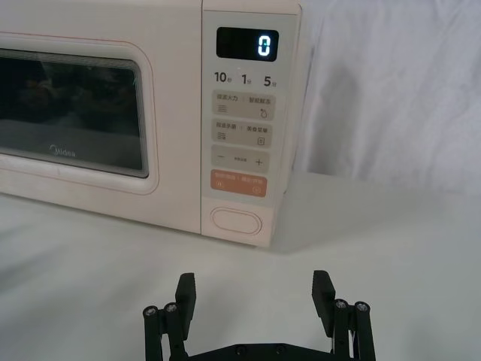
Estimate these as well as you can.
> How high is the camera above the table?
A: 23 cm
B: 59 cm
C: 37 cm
A
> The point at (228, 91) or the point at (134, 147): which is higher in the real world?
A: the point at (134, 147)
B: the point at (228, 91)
B
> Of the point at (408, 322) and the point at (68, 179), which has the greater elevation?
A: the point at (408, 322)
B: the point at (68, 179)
B
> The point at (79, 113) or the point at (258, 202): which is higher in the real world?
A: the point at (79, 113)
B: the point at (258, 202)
A
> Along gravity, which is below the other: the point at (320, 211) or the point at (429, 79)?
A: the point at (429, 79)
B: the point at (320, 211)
B
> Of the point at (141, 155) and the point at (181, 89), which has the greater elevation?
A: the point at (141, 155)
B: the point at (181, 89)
B
